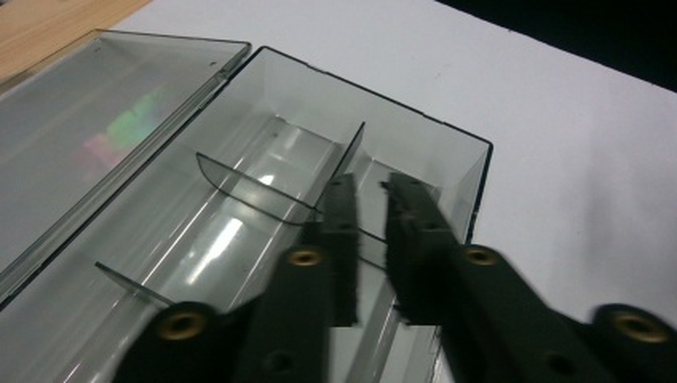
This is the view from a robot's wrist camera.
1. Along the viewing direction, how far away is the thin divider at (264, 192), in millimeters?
Looks like 161 millimeters.
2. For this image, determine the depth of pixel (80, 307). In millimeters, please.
About 136 millimeters.
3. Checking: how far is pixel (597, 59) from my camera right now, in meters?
It's about 0.317 meters away.
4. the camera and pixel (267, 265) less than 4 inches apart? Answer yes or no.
no
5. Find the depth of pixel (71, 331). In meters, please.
Depth: 0.132 meters.
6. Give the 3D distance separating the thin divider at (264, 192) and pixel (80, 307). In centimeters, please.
Just about 8.6 centimeters.
